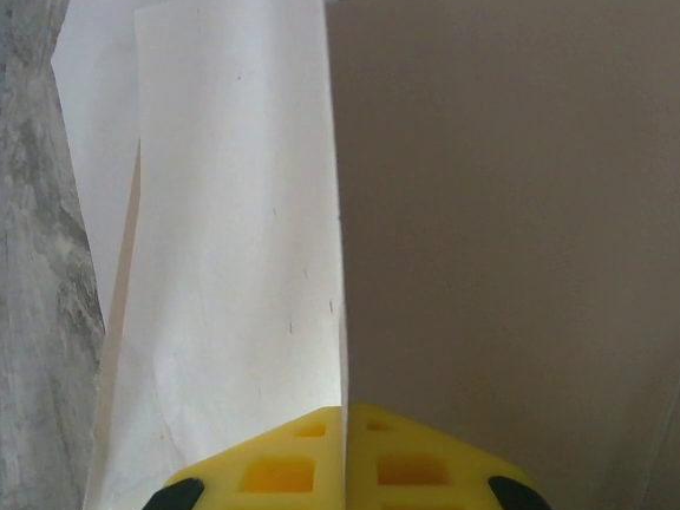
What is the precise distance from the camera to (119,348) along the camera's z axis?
238 millimetres

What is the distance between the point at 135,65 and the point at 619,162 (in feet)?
0.796

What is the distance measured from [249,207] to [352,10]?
71mm

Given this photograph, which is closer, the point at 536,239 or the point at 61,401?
the point at 536,239

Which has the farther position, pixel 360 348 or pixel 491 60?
pixel 360 348

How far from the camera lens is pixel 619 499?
8.1 cm

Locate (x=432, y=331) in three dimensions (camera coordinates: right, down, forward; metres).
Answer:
(0.022, 0.018, 0.109)

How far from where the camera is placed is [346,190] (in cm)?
13.1

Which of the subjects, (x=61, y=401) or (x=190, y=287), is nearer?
(x=190, y=287)

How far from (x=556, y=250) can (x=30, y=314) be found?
0.415 meters

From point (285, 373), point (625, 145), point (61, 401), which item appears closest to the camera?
point (625, 145)

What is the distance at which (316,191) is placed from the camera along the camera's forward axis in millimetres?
139

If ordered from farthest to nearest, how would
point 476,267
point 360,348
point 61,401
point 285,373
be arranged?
point 61,401 → point 285,373 → point 360,348 → point 476,267

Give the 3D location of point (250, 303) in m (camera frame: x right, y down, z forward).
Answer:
(-0.031, 0.017, 0.159)

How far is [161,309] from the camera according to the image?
0.206 m

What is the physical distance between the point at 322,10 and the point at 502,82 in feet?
0.227

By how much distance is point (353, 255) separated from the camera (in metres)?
0.128

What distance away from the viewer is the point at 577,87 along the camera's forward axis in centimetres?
8.9

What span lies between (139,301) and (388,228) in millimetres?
154

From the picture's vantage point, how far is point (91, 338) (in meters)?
0.271

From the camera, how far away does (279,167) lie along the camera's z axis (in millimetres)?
152

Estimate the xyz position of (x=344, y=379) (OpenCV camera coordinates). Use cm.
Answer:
(0.1, 3.3, 12.4)

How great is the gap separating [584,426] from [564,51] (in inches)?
2.86
